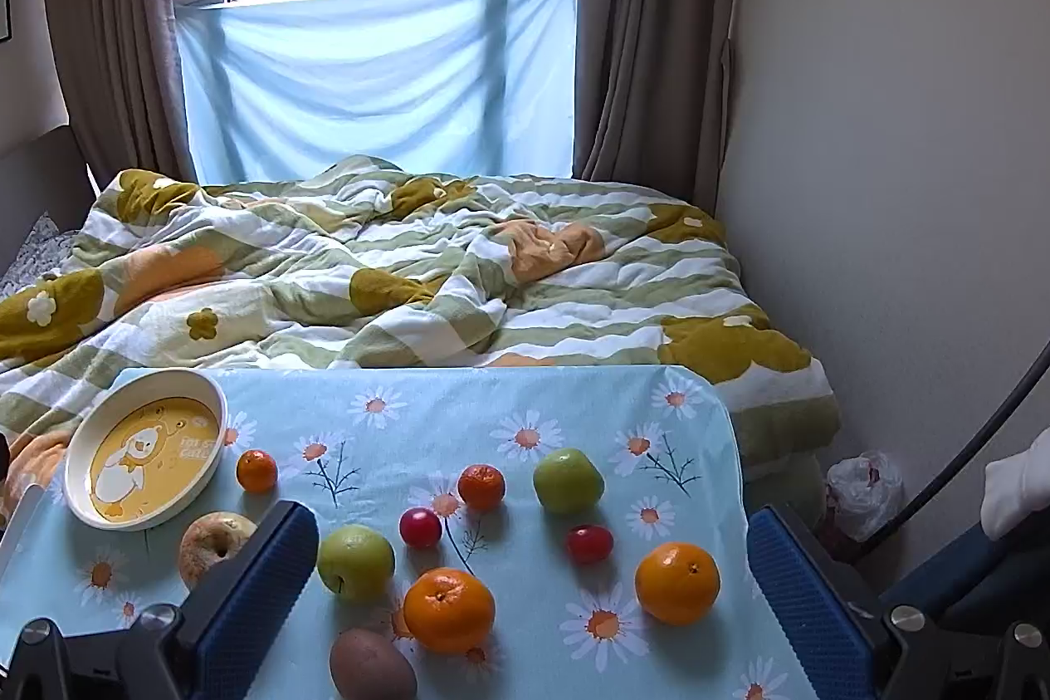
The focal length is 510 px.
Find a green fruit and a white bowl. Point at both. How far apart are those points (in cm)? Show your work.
Green fruit: pixel (567, 484), depth ≈ 36.4 cm
White bowl: pixel (156, 386), depth ≈ 44.0 cm
Gap in the image plane ≈ 43.1 cm
Depth gap = 44.0 - 36.4 = 7.6 cm
Straight-line distance = √(gap in the image plane² + depth gap²) = √(43.1² + 7.6²) = 43.8 cm
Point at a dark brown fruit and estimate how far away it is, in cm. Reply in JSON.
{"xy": [368, 671], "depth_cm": 25.5}
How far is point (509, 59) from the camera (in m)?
1.372
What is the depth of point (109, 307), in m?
0.784
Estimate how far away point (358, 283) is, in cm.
87.2
